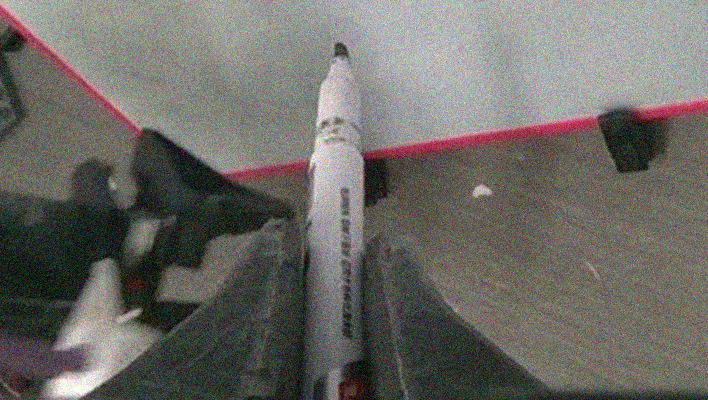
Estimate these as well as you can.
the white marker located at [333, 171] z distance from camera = 15 cm
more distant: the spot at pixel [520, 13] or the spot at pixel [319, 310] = the spot at pixel [520, 13]
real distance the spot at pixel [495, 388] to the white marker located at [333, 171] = 8 cm
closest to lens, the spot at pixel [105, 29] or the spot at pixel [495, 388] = the spot at pixel [495, 388]
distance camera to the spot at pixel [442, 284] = 46 cm
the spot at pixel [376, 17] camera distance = 35 cm
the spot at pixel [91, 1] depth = 42 cm
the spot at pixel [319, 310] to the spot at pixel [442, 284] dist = 34 cm
